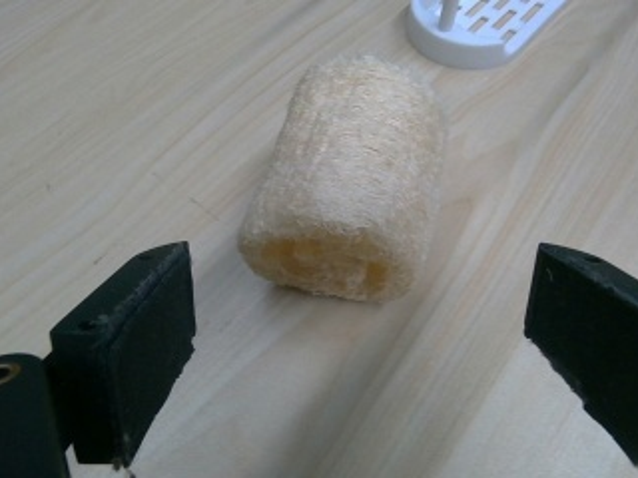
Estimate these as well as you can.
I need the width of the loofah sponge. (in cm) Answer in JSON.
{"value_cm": 5.5}

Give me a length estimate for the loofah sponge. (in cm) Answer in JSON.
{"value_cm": 8.5}

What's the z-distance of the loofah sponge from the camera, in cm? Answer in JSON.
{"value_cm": 12.8}

